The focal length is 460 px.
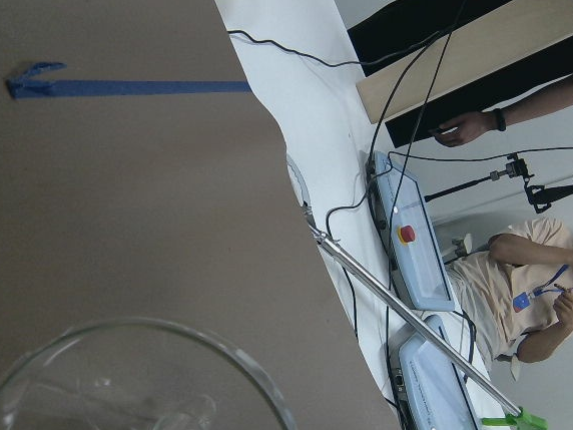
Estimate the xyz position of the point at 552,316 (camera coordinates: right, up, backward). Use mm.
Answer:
(1043, -397, -1844)

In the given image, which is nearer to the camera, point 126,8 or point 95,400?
point 95,400

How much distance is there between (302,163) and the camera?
0.684 m

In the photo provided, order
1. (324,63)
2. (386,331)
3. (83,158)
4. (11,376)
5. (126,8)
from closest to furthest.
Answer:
(11,376)
(83,158)
(126,8)
(386,331)
(324,63)

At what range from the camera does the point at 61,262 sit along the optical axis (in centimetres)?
22.0

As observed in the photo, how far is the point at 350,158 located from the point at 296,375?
1.834 ft

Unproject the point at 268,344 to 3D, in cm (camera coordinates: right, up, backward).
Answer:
(-1.2, -8.9, -32.1)

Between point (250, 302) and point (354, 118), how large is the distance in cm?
66.8

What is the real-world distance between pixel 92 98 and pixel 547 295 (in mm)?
1980

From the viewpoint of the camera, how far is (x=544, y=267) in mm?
1843

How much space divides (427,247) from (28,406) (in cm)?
83.3

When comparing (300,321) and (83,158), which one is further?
(300,321)

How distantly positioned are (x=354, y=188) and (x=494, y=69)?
13.63 inches

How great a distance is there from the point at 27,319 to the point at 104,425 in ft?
0.198

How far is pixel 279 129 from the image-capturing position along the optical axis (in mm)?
418

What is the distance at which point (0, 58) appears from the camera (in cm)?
22.7

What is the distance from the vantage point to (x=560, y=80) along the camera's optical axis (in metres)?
1.124

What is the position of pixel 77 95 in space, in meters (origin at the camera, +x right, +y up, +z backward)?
(-0.117, 0.067, -0.258)

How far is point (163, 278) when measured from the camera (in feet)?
0.872

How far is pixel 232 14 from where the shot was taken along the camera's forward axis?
666mm

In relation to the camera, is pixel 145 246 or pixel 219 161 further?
pixel 219 161

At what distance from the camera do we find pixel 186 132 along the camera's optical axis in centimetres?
32.2

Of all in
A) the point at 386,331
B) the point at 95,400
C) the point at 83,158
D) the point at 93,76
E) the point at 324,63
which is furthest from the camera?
the point at 324,63
